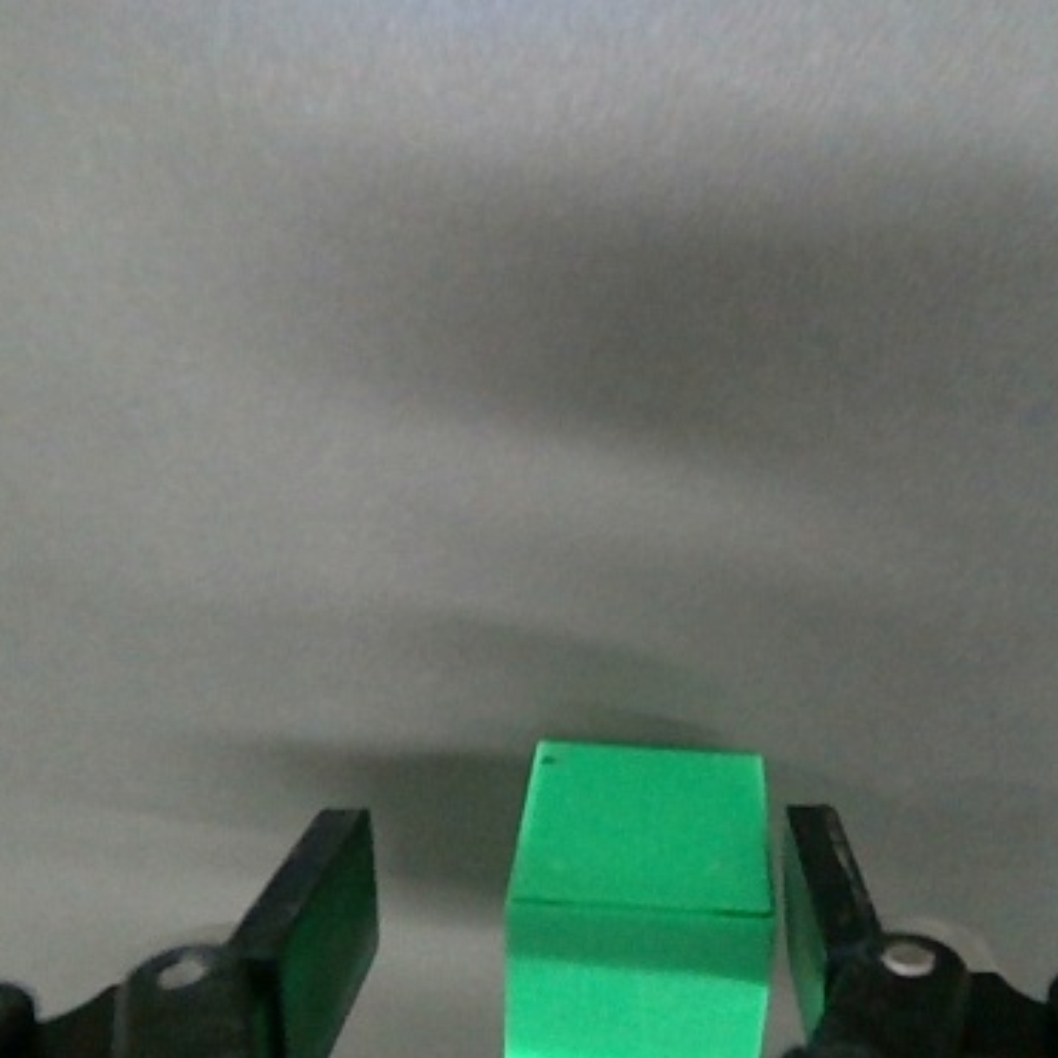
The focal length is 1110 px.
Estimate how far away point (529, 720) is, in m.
0.163
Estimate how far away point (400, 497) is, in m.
0.149
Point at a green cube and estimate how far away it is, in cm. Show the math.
Location: (637, 959)
Endpoints: (505, 915), (773, 933)
Apparent size = sqrt((773 - 505)**2 + (933 - 915)**2) = 269 px
Actual size ~ 3.3 cm
Depth = focal length * actual size / apparent size = 1110 * 3.3 / 269 = 13.6 cm
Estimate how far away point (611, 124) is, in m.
0.130
